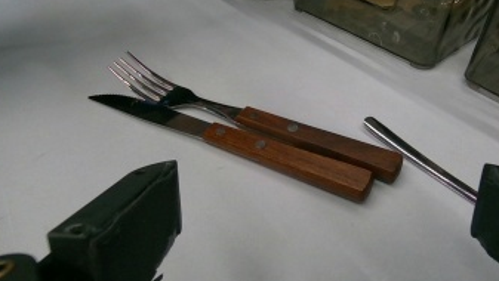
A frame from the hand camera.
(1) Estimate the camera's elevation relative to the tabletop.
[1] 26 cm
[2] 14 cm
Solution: 2
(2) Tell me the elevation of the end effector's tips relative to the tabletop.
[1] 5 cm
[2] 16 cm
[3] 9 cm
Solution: 1
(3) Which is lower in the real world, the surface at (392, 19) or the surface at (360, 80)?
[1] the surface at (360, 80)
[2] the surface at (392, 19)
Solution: 1
